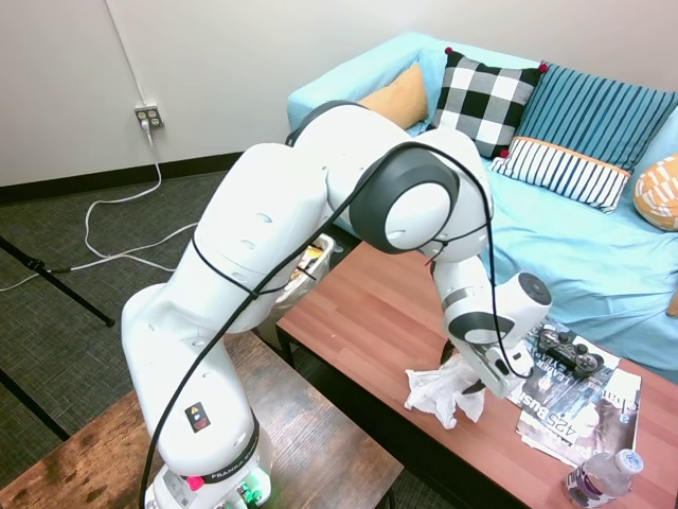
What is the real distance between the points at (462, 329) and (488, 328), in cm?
4.2
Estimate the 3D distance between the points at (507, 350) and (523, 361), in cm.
3.8
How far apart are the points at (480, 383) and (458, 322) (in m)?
0.25
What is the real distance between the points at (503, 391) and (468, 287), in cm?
24.1
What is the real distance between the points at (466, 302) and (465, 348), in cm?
21.4
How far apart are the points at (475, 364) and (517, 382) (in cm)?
9.2
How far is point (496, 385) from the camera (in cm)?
80.9
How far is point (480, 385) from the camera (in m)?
0.86
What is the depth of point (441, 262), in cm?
55.3
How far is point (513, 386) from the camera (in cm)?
77.3
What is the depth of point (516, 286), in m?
0.68
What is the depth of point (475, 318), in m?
0.68
